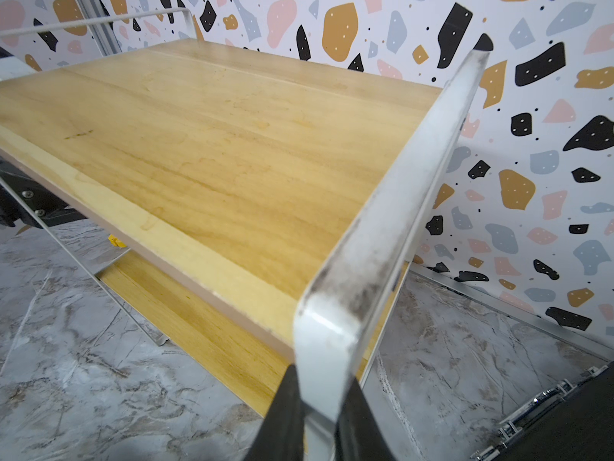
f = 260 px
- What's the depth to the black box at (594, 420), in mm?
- I'd estimate 268 millimetres.
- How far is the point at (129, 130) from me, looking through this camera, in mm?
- The depth is 145 millimetres.
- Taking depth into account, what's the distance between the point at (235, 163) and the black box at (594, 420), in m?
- I'd say 0.44 metres.
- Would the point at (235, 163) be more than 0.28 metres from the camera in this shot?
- no
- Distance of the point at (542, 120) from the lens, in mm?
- The point at (542, 120) sits about 292 millimetres away.
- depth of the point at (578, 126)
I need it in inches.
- Looks like 11 inches.
